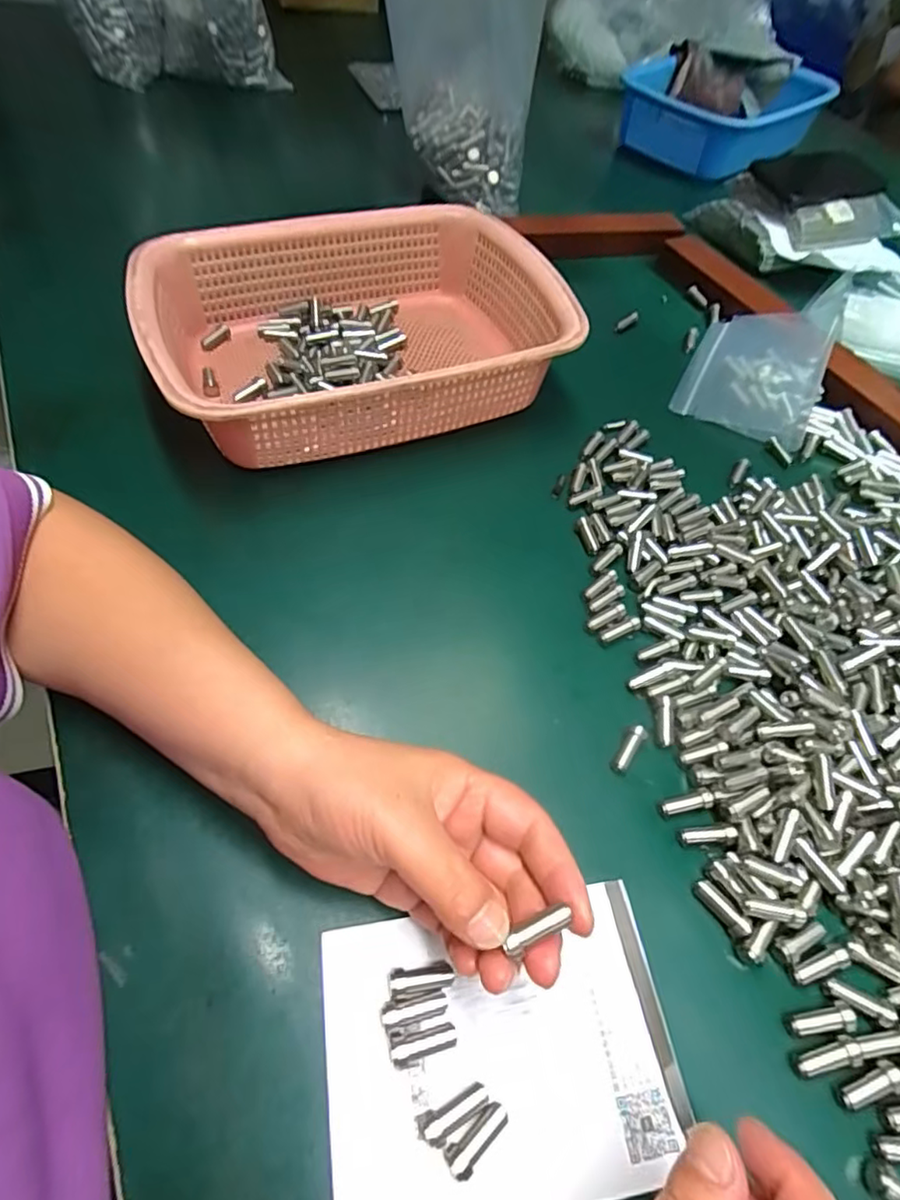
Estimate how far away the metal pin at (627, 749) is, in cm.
32.2
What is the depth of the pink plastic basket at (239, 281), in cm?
47.1
